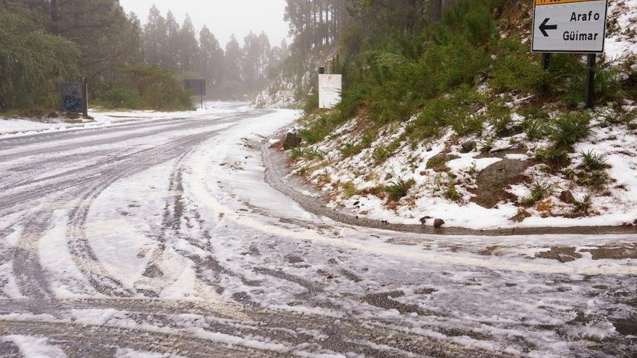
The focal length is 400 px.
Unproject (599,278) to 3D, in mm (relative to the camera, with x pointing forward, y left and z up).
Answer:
(2636, -1930, -684)

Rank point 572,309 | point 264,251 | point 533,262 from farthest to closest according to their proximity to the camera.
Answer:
point 264,251, point 533,262, point 572,309

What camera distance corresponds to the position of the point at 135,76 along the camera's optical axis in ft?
117

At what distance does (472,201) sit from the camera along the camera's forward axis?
14.9ft

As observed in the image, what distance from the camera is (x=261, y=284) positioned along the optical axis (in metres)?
2.96

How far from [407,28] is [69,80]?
57.7ft

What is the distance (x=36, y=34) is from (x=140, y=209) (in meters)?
20.3

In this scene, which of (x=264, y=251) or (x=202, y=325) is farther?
(x=264, y=251)

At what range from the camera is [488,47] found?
26.6ft

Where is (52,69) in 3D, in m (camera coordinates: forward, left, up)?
(20.80, 12.80, 5.40)

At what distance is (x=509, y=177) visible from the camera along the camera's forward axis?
4629 millimetres

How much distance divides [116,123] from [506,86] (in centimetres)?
1738

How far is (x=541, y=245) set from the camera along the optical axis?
3368 mm

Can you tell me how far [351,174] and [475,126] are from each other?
207 cm

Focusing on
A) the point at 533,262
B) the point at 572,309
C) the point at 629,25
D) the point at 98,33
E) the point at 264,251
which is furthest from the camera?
the point at 98,33

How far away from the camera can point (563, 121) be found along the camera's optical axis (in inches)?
189

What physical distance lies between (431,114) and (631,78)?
2.85m

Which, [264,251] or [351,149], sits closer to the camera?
[264,251]

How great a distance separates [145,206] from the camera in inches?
205

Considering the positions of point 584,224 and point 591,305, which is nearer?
point 591,305

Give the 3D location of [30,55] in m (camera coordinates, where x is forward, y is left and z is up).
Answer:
(19.07, 12.69, 5.53)

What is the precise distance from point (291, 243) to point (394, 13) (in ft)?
64.9

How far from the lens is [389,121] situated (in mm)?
7944
